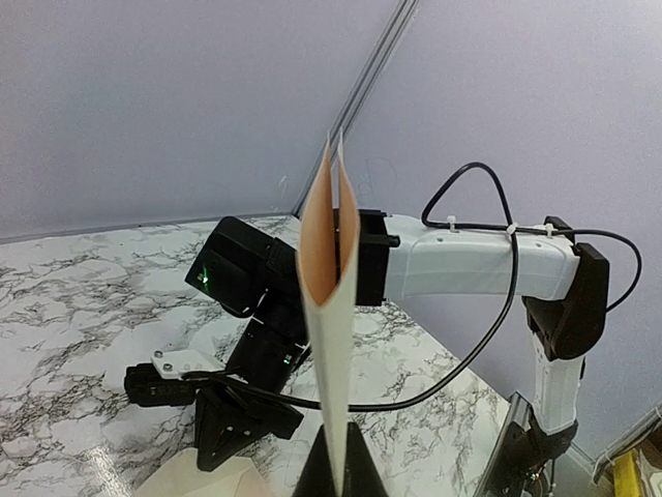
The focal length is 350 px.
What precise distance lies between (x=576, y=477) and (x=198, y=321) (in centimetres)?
78.7

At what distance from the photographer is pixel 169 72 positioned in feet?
1.52

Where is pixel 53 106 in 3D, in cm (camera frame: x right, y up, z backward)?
(-40.4, 21.2, -35.1)

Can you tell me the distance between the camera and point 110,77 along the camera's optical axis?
39.5 cm

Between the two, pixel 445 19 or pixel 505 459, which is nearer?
pixel 505 459

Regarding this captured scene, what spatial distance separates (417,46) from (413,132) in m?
0.22

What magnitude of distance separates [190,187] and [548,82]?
2.505ft

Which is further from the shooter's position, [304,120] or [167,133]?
[304,120]

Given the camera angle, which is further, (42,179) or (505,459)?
(505,459)

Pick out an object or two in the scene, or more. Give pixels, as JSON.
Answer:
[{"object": "letter", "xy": [329, 342]}]

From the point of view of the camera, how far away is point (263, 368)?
0.928 ft

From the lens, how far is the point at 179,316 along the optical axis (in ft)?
1.51

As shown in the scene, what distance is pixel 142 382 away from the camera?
21.6 cm

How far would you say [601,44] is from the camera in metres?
0.48

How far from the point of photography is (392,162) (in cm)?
80.8

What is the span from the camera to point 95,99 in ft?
1.31

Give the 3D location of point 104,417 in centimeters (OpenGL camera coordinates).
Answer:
(-24.8, -17.3, -28.9)

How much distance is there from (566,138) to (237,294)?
2.188 feet
